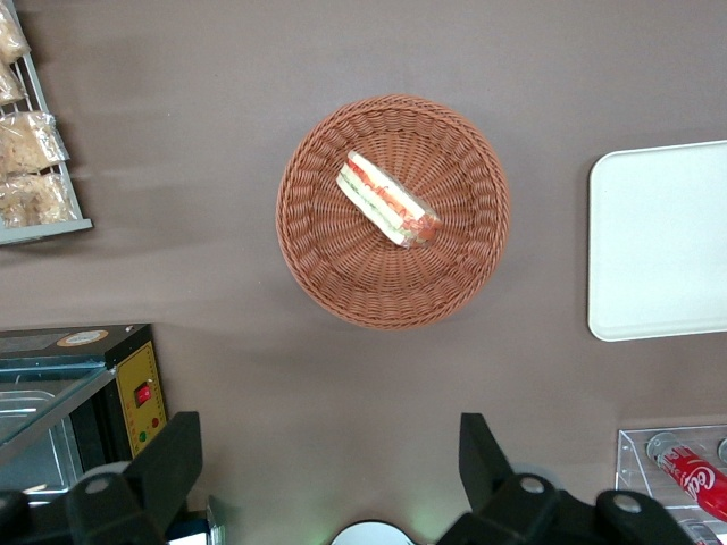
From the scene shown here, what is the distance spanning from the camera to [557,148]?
1.911 feet

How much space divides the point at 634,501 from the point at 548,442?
25.95 inches

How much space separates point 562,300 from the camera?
629 mm

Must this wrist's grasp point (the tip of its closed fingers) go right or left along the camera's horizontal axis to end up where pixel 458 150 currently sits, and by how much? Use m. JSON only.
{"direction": "right", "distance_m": 0.128}

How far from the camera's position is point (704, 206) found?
592mm

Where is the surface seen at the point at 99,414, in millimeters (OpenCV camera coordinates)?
(-328, 168, 537)

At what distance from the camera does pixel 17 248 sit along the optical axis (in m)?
0.631

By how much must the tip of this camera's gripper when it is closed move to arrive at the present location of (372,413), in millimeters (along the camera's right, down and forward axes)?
(20, 156, 513)

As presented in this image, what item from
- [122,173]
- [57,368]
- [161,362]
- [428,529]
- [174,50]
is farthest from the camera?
[428,529]

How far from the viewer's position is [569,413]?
668 millimetres

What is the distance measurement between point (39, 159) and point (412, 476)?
693 mm

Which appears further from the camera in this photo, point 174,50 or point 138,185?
point 138,185

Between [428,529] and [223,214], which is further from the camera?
[428,529]

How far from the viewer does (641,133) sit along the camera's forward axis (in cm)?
57.5

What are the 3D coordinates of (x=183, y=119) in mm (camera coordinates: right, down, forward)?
(-245, -212, 586)

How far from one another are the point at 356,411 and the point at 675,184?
550 mm

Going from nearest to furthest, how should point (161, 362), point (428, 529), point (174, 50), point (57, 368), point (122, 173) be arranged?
point (57, 368)
point (174, 50)
point (122, 173)
point (161, 362)
point (428, 529)

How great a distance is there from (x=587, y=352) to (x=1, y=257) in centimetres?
86.5

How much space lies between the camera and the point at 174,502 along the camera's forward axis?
0.127 metres

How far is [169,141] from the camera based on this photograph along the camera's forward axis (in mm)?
593

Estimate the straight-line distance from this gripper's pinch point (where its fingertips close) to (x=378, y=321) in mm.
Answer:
429

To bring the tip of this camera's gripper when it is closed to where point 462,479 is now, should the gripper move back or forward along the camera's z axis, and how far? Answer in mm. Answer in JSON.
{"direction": "back", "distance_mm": 21}

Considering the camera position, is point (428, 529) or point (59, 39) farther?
point (428, 529)

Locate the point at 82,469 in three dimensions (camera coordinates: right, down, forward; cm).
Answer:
(-36.2, 24.4, 55.8)

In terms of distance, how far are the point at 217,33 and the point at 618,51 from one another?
0.511 m

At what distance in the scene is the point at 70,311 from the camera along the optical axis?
0.650 m

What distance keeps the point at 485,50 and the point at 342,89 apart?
0.189 metres
